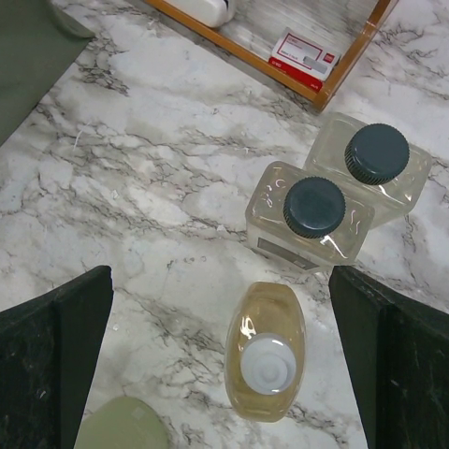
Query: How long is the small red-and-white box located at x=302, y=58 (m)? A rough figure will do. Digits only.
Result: 0.07
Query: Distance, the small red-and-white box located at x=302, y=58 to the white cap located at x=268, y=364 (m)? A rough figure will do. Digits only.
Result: 0.33
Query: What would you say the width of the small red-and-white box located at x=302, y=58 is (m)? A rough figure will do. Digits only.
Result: 0.05
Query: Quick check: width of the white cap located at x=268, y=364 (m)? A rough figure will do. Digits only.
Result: 0.03
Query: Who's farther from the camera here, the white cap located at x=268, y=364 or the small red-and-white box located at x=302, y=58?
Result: small red-and-white box
